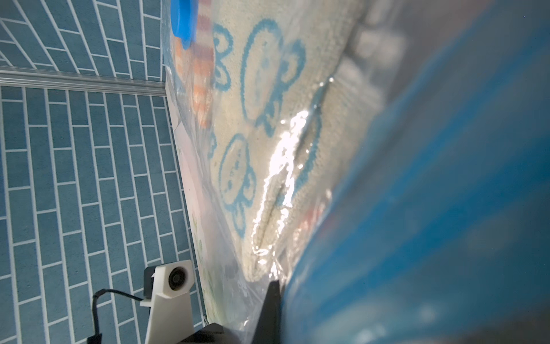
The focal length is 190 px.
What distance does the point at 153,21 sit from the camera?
47.2 cm

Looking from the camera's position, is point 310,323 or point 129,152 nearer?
point 310,323

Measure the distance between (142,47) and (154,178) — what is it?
0.352m

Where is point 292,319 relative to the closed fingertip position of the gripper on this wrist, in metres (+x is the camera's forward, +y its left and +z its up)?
(-0.027, -0.004, 0.004)

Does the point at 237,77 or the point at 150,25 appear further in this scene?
the point at 150,25

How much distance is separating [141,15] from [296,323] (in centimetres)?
64.4

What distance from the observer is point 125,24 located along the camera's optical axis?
46.3 centimetres

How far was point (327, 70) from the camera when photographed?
75 mm

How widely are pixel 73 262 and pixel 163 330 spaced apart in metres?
0.568

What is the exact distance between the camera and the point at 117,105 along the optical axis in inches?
24.35

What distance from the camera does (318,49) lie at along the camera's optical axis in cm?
7.5

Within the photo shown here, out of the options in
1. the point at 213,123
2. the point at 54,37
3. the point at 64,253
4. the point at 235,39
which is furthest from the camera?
the point at 64,253

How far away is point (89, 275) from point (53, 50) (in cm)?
53.7

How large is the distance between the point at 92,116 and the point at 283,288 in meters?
0.767

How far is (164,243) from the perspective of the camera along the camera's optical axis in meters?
0.610

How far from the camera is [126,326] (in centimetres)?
52.0

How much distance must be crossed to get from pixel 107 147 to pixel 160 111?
19.5 centimetres

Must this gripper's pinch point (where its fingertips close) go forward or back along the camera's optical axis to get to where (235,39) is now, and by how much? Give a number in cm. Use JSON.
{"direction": "forward", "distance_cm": 2.7}

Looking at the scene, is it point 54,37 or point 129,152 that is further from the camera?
point 129,152

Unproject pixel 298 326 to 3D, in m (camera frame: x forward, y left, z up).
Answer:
(0.066, -0.007, -0.047)

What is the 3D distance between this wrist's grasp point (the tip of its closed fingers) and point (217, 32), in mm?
160

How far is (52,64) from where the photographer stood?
51.3 centimetres

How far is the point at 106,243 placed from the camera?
538mm

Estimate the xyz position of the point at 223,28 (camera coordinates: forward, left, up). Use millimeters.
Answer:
(131, 37, 94)

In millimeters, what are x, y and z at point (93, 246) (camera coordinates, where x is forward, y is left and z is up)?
(523, 500, -172)

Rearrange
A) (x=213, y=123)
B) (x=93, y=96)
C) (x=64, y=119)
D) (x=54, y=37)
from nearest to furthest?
1. (x=213, y=123)
2. (x=54, y=37)
3. (x=64, y=119)
4. (x=93, y=96)

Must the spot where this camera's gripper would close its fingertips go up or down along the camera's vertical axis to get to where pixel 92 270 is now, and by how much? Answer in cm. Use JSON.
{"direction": "down", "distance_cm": 17.6}
